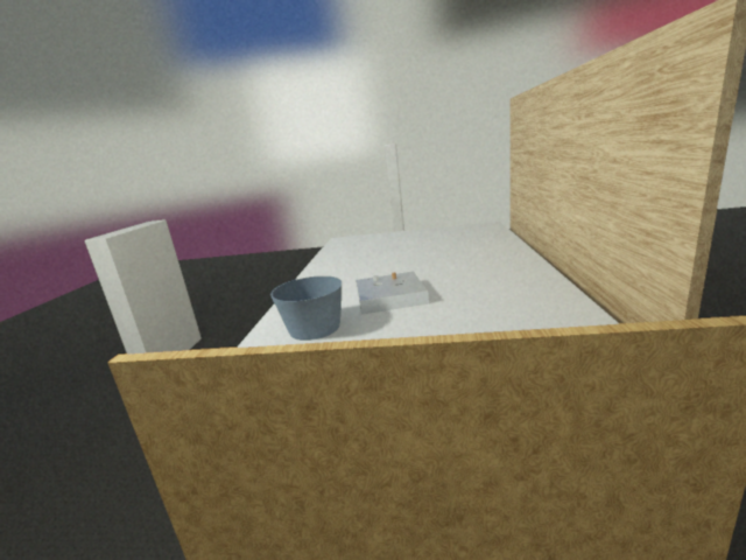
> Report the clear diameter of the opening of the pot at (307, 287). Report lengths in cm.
16
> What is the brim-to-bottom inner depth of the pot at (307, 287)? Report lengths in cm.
10
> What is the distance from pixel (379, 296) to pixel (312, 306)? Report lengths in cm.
20
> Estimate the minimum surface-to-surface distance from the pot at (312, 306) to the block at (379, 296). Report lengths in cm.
5
